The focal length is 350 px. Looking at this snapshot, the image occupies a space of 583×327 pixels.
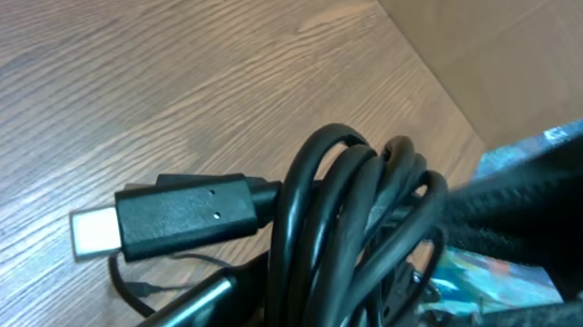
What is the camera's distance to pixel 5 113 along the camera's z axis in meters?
0.33

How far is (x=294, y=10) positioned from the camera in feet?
1.93

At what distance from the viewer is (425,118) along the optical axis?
67.8cm

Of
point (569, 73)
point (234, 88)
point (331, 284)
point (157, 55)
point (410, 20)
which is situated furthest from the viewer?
point (410, 20)

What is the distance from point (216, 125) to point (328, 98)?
201mm

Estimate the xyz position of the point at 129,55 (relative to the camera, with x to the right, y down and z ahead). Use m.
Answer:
(-0.191, -0.127, 0.413)

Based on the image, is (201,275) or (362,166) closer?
(362,166)

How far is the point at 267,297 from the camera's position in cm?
8.1

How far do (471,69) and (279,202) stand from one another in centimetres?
73.4

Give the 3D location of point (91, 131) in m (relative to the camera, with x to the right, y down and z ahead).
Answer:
(-0.209, -0.033, 0.364)

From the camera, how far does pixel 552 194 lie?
0.397 feet

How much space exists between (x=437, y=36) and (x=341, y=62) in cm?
24.0

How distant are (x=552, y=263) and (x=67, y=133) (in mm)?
402

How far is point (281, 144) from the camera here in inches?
19.03

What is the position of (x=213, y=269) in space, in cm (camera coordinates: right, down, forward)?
(-8.6, 11.7, 38.0)

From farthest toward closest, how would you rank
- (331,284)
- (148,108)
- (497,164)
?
(497,164), (148,108), (331,284)

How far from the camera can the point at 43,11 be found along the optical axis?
1.244 ft

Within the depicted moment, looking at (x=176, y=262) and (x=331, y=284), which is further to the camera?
(x=176, y=262)

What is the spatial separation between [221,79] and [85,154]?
193 millimetres

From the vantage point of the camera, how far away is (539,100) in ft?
2.15

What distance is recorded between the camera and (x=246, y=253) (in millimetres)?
406

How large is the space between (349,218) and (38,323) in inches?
13.19

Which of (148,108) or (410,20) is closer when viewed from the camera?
(148,108)
